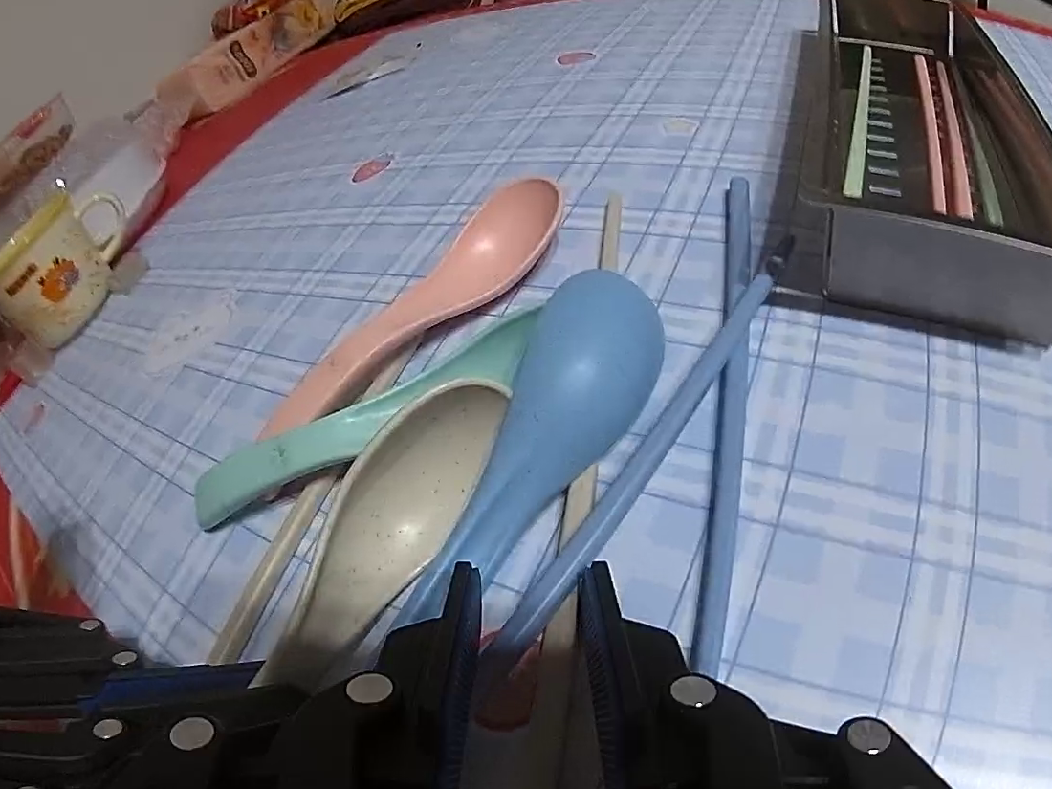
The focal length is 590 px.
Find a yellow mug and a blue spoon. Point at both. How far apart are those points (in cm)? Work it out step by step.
Yellow mug: at (44, 281), depth ~ 28.8 cm
Blue spoon: at (591, 359), depth ~ 14.1 cm
Offset in the image plane ~ 35.0 cm
Depth offset = 28.8 - 14.1 = 14.7 cm
Distance = sqrt(offset in the image plane**2 + depth offset**2) = sqrt(35.0**2 + 14.7**2) = 38.0 cm
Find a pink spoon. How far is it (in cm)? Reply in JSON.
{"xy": [501, 242], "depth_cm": 20.3}
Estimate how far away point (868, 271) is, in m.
0.146
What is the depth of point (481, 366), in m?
0.156
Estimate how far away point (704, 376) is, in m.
0.158
